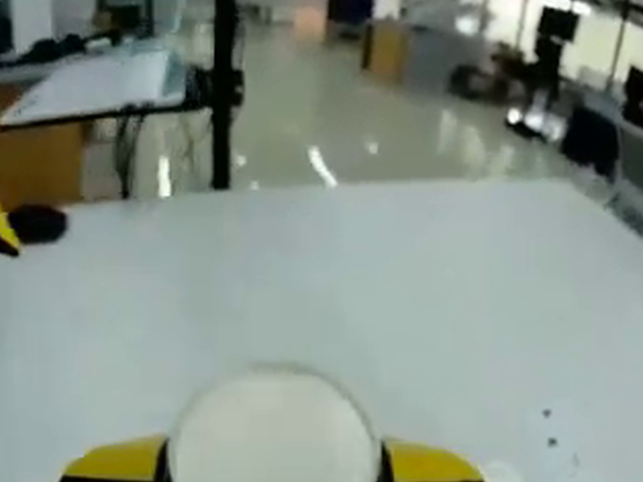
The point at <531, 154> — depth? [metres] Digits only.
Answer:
3.950
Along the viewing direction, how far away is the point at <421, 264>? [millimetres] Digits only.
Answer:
550
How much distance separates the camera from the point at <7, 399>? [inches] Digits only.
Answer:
11.1
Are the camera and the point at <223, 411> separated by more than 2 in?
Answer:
Yes.
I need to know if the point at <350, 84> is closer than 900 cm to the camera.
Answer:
Yes.
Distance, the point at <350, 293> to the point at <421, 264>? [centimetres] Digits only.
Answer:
12.1
